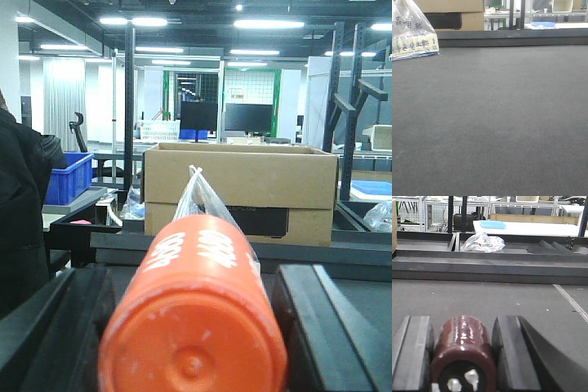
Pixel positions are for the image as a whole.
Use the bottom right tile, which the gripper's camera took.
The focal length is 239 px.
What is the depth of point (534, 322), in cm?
70.8
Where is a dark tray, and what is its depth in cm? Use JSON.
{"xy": [424, 243], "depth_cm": 168.7}
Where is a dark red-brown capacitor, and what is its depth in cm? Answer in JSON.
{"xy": [463, 348], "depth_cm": 8.9}
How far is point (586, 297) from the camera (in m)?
0.85
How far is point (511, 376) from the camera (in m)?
0.07
